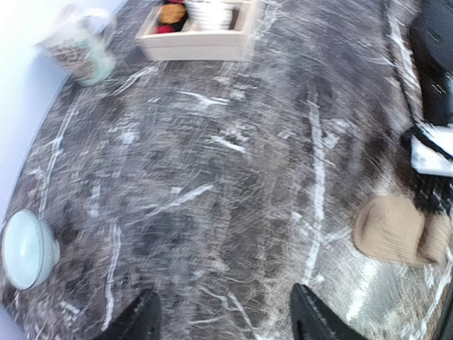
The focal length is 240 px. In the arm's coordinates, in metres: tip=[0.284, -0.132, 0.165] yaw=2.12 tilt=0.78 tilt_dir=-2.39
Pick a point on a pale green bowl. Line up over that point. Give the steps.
Pale green bowl: pixel (28, 248)
Where the gripper would land: (254, 271)
Gap right in the image ≈ -0.307 m
Gap up in the image ≈ 0.006 m
Image right, in the arm's axes = (cos(yaw), sin(yaw)) = (cos(2.12), sin(2.12)) = (-0.522, 0.853)
Image up, in the arm's axes = (-sin(yaw), cos(yaw)) = (-0.853, -0.522)
Move = gap right × image right + gap up × image up = -0.307 × (-0.522, 0.853) + 0.006 × (-0.853, -0.522) = (0.155, -0.265) m
Goal = tip + move = (0.284, -0.132) + (0.155, -0.265) = (0.439, -0.397) m
Length of the move = √(0.155² + (-0.265)²) = 0.307 m
Lined up before the move (within 0.02 m)? 0.307 ≥ 0.02, so no
